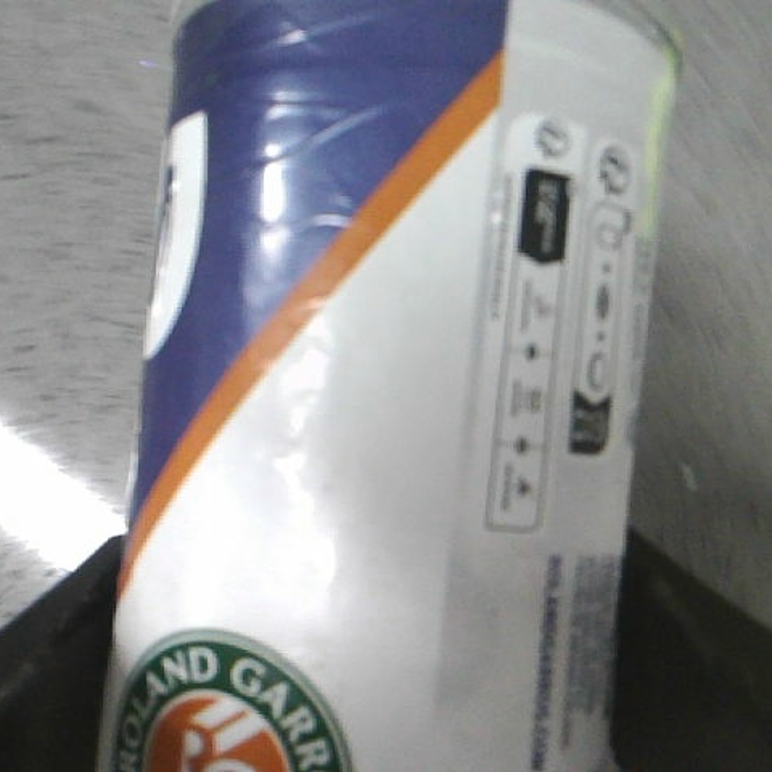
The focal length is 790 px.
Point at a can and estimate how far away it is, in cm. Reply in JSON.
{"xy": [401, 309], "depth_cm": 7.4}
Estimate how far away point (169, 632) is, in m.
0.078
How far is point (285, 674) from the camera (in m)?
0.074
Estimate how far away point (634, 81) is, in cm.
8.4
